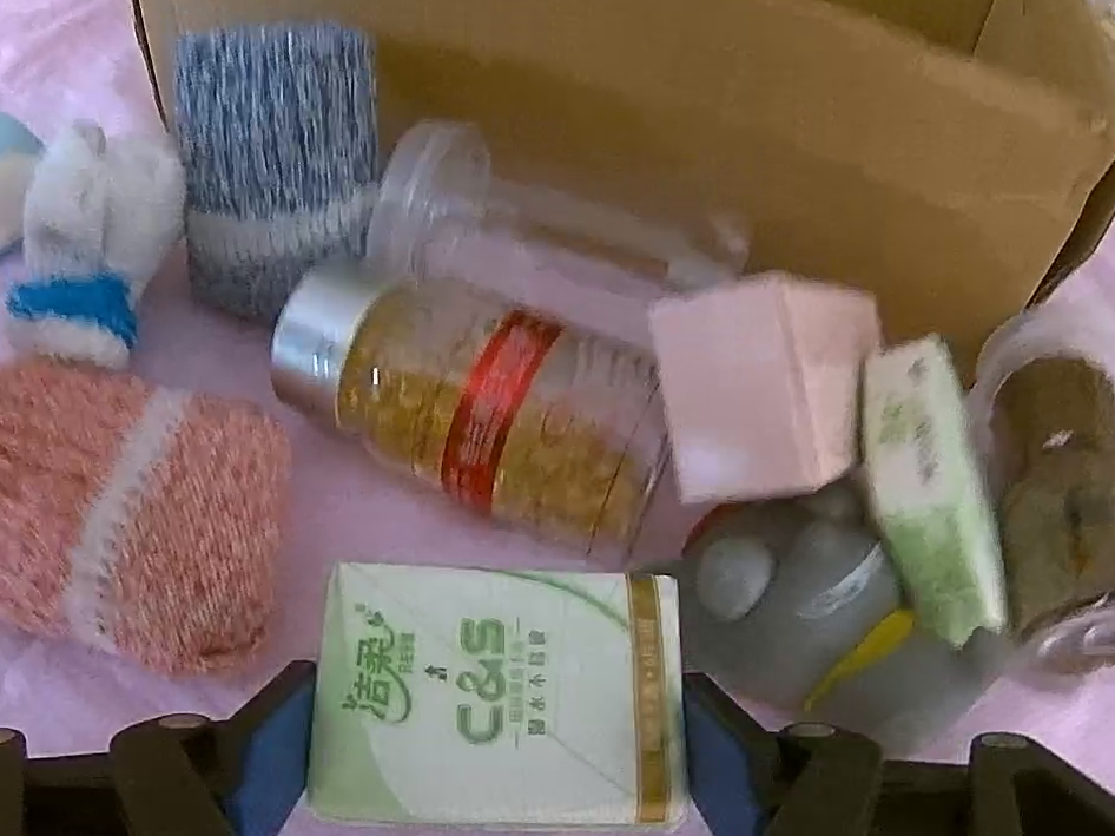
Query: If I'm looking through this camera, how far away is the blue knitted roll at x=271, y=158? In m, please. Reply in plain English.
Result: Measured from the camera, the blue knitted roll at x=271, y=158 is 0.196m away.
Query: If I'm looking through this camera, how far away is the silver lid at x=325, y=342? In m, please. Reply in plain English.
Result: Measured from the camera, the silver lid at x=325, y=342 is 0.187m away.
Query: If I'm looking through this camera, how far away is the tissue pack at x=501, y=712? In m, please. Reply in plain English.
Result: Measured from the camera, the tissue pack at x=501, y=712 is 0.117m away.
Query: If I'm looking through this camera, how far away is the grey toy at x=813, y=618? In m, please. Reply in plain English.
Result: Measured from the camera, the grey toy at x=813, y=618 is 0.156m away.
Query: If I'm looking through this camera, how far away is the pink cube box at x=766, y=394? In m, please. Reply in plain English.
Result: Measured from the camera, the pink cube box at x=766, y=394 is 0.148m away.
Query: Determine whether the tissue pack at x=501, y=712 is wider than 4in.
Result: No
